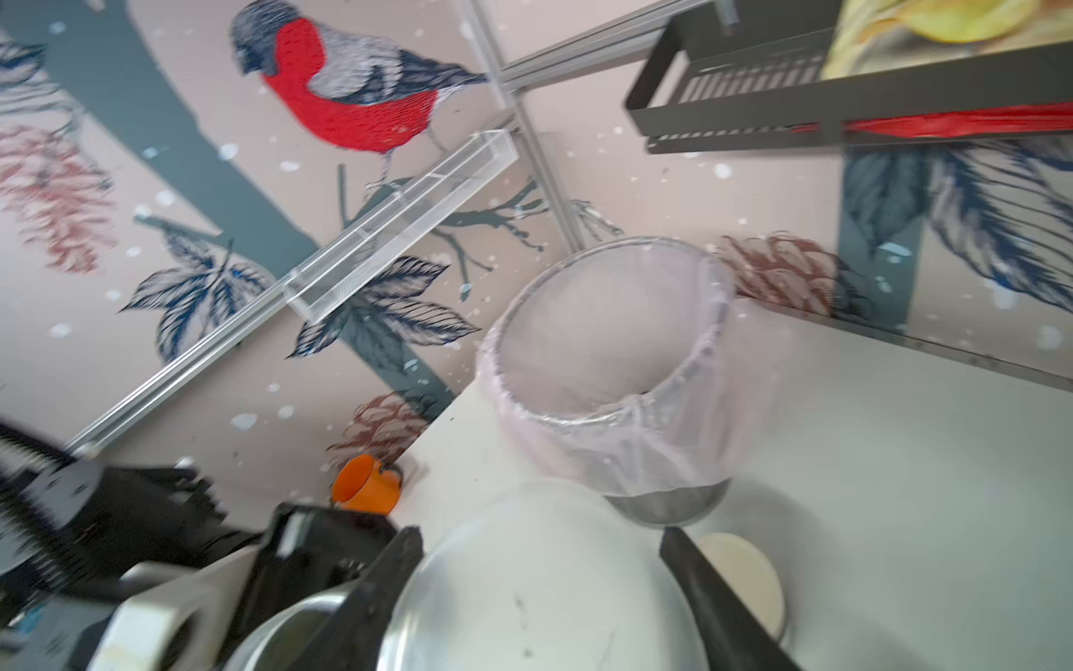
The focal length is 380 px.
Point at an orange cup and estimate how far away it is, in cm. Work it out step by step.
Position in the image: (366, 487)
Edge pixels: (338, 474), (398, 498)
Apparent size = sqrt((398 - 338)^2 + (498 - 474)^2) = 65 px
Physical size ≈ 11.5 cm
Depth = focal length * physical size / apparent size = 380 * 11.5 / 65 = 67.2 cm
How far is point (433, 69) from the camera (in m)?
0.683
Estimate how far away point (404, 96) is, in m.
0.669
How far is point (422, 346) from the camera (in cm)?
81.9
